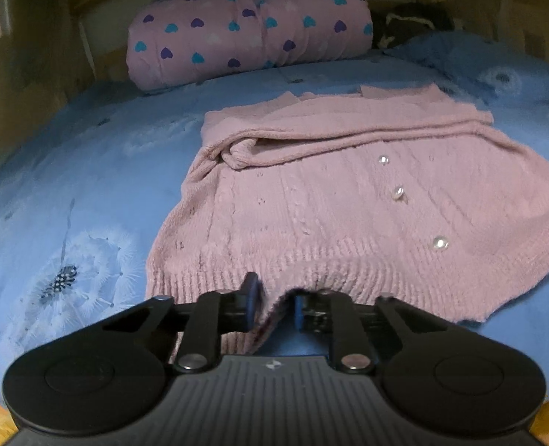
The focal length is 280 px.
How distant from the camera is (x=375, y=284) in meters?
0.129

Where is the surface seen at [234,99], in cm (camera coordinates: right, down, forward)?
(-9.1, -28.4, 58.7)

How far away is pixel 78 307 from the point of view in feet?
0.570

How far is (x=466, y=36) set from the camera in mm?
640

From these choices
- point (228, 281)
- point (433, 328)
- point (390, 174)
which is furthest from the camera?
point (390, 174)

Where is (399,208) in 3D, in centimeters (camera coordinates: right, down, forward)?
(10.2, -1.1, 20.9)

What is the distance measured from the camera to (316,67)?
764mm

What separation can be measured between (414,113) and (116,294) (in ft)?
1.386

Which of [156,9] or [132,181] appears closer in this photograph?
[132,181]

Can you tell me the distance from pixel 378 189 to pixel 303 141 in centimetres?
12.2

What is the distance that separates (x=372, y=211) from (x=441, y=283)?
0.092 metres

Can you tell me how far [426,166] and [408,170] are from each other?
2.7 centimetres

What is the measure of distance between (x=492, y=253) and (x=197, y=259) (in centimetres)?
21.0

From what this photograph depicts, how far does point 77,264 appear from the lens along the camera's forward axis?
221 millimetres

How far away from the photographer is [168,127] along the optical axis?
48.3 cm

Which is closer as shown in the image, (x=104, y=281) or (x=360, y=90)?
(x=104, y=281)

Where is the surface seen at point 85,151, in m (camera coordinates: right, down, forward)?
(-0.439, -0.161, 0.518)

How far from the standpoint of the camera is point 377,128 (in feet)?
1.016

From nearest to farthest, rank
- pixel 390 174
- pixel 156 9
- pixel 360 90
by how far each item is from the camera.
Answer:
pixel 390 174, pixel 360 90, pixel 156 9

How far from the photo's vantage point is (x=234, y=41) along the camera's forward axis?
731 millimetres

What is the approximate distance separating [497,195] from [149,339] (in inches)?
11.03

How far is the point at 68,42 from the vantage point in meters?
0.925

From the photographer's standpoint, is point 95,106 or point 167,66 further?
point 95,106
